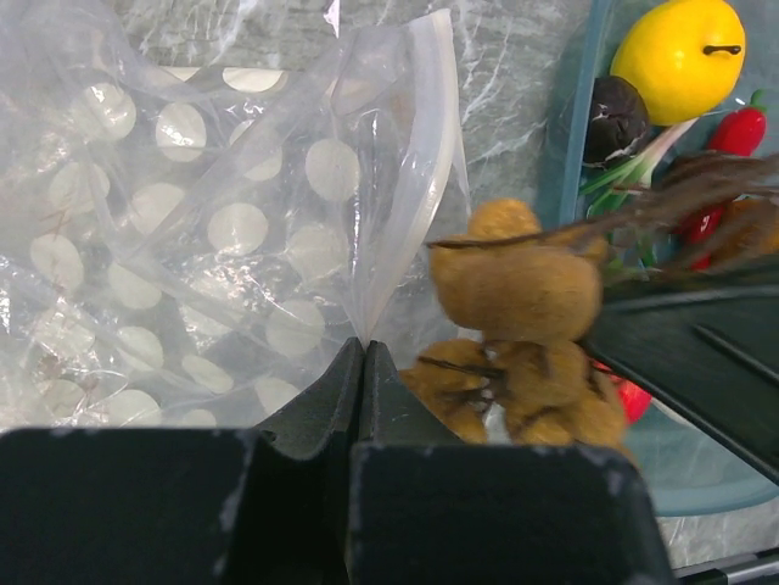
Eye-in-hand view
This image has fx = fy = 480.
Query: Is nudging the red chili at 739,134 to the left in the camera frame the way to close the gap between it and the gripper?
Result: Yes
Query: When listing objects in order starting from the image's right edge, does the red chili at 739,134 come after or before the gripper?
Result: Before
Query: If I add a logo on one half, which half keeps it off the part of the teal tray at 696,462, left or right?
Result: Left
